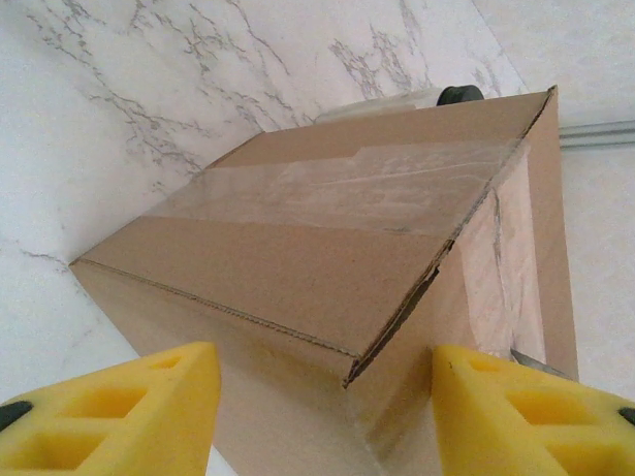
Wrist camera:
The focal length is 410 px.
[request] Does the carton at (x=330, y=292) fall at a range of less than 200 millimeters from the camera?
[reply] Yep.
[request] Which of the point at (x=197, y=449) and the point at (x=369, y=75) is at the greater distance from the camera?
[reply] point at (x=369, y=75)
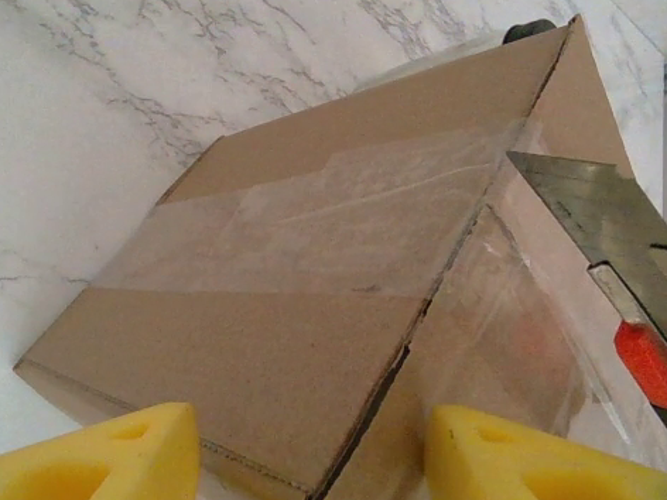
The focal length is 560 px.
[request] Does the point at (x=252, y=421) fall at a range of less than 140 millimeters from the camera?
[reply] Yep.
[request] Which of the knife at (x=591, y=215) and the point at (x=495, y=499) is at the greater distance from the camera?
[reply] knife at (x=591, y=215)
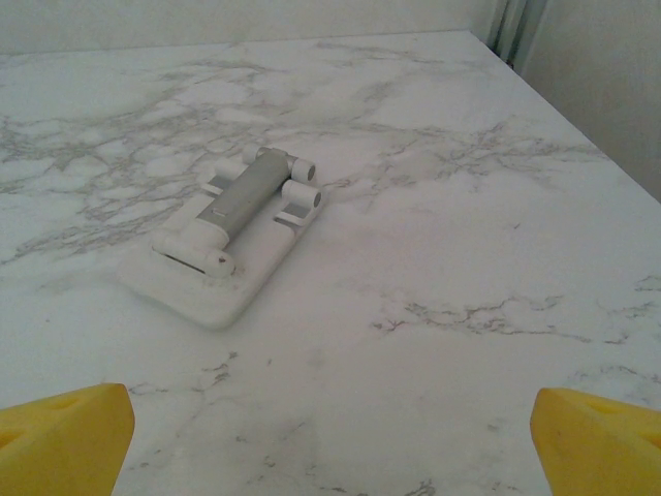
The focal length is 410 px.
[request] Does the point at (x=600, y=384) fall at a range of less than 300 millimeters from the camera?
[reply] Yep.
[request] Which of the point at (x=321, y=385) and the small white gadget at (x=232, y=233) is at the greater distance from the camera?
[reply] small white gadget at (x=232, y=233)
